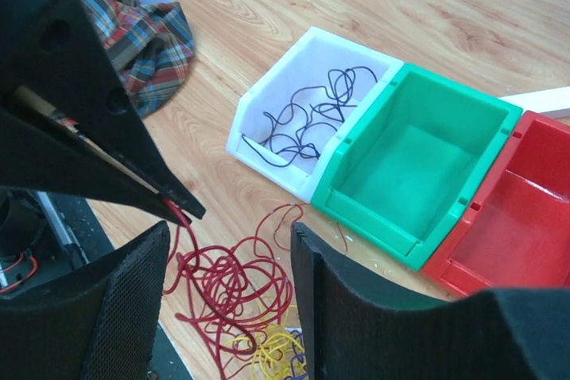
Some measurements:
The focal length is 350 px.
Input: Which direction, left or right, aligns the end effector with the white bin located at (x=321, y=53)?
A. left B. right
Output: B.
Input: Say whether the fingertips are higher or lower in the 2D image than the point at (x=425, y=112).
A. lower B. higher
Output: A.
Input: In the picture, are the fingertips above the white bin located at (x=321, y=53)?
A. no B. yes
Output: A.
